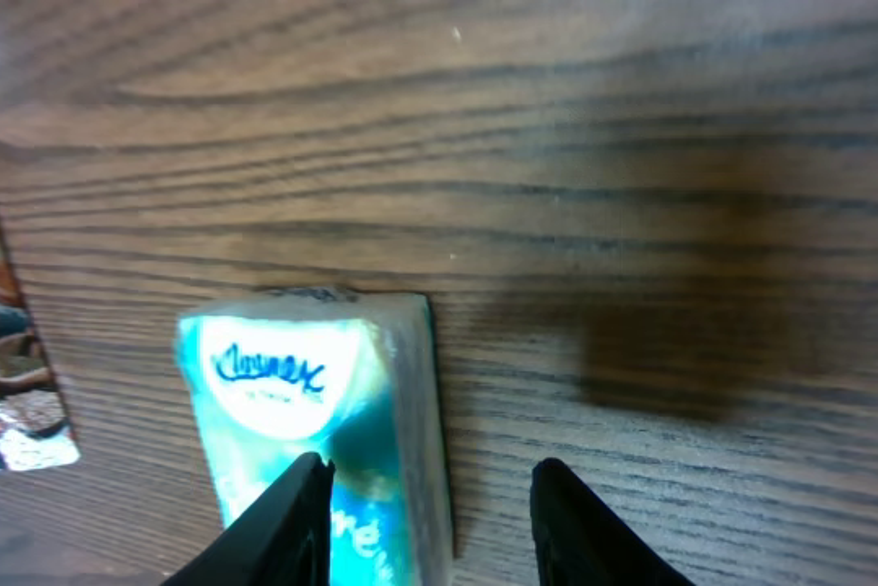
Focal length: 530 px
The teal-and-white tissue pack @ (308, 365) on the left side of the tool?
Yep
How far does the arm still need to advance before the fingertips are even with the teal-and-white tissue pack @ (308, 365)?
~0.014 metres
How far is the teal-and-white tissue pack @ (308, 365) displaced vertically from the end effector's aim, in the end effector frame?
Up by 0.016 metres
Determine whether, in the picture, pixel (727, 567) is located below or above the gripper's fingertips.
Below
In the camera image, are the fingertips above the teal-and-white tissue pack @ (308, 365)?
Nope
